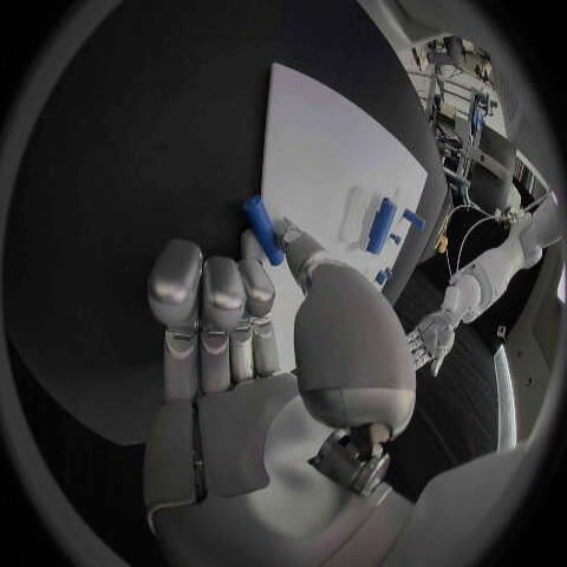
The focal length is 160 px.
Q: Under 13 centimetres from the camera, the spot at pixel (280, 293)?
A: no
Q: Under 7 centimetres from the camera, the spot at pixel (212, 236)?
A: no
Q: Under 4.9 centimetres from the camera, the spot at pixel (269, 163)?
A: no
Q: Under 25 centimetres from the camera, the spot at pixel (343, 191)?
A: yes
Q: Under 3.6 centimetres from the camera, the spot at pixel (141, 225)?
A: no
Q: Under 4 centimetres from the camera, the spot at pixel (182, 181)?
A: no
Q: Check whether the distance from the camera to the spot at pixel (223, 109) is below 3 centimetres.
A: no
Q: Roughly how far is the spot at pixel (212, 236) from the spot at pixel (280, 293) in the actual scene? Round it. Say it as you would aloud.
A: nine centimetres
